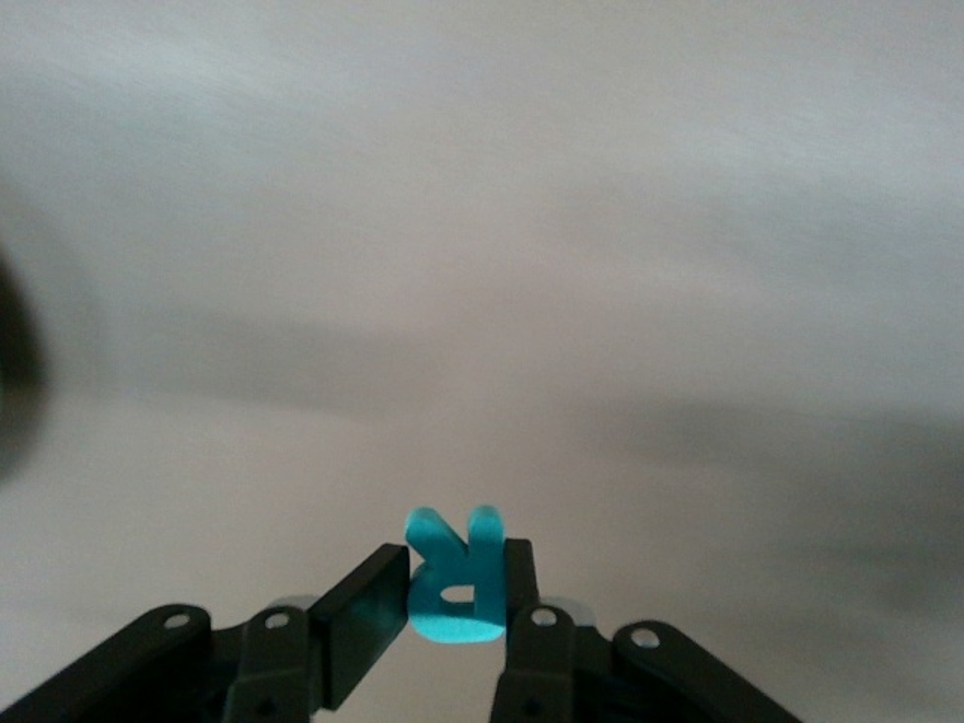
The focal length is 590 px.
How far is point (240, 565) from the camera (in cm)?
33.3
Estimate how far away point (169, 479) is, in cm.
31.4
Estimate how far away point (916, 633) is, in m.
0.334
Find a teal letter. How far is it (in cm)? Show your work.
Pixel: (452, 582)
Edges: (455, 532), (458, 644)
Size in the image = sqrt((458 - 455)^2 + (644 - 532)^2) = 112 px
True size: about 2.7 cm
Depth = focal length * true size / size in the image = 590 * 2.7 / 112 = 14.2 cm
